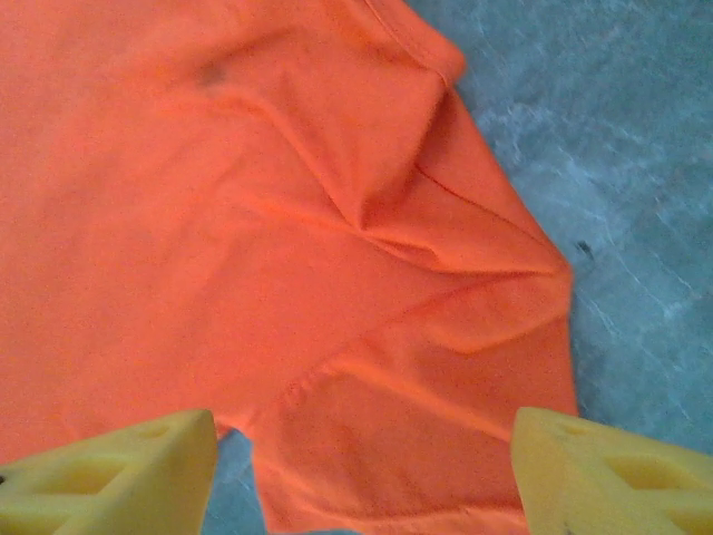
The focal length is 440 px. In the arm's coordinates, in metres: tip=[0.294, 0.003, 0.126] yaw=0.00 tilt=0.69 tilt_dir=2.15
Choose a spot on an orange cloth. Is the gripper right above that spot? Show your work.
Orange cloth: at (265, 225)
Going straight down, the gripper lands at: (464, 367)
Offset right in the image ≈ -0.107 m
Offset up in the image ≈ 0.072 m
Image right, in the arm's axes = (cos(yaw), sin(yaw)) = (cos(0.00), sin(0.00)) = (1.000, 0.000)
Image up, in the arm's axes = (-sin(yaw), cos(yaw)) = (0.000, 1.000)
Move = offset right * image right + offset up * image up = -0.107 * (1.000, 0.000) + 0.072 * (0.000, 1.000) = (-0.107, 0.072) m
New position = tip + move = (0.294, 0.003) + (-0.107, 0.072) = (0.187, 0.075) m
Distance to move = sqrt((-0.107)^2 + 0.072^2) = 0.129 m
Lined up (within 0.02 m)? 0.129 >= 0.02, so no
